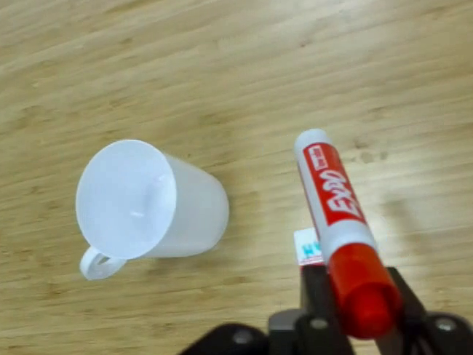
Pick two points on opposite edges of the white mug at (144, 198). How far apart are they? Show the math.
Real size ≈ 7.5 cm
Opposite edges: (129, 139), (159, 257)
Size in the image = √((159 - 129)² + (257 - 139)²) = 122 px
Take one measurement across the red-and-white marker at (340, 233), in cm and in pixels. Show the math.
Real size ≈ 1.6 cm
Opposite edges: (319, 240), (368, 226)
Size in the image = √((368 - 319)² + (240 - 226)²) = 51 px
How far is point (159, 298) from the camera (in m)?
0.407
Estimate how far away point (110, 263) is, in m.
0.368
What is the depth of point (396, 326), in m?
0.148
